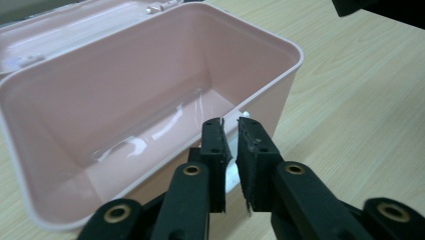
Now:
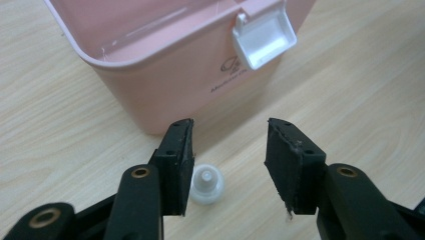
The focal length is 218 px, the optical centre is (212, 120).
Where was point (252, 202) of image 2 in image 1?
out of view
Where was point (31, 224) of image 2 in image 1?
on the gripper
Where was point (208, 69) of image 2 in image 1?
hidden
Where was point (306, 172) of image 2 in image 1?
on the gripper
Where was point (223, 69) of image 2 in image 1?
hidden
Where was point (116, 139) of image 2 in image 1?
out of view
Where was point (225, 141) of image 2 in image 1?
out of view
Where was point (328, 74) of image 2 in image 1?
[320, 156]
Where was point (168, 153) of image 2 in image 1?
on the gripper
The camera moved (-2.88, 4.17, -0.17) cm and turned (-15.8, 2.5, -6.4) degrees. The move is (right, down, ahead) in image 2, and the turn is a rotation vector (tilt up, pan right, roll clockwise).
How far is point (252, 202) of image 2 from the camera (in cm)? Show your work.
Same point in image 1: out of view, so can't triangulate
Depth ~ 21.0 cm
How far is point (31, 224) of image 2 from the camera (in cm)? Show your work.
Same point in image 1: it moves with the camera, so can't triangulate
Depth ~ 5.2 cm
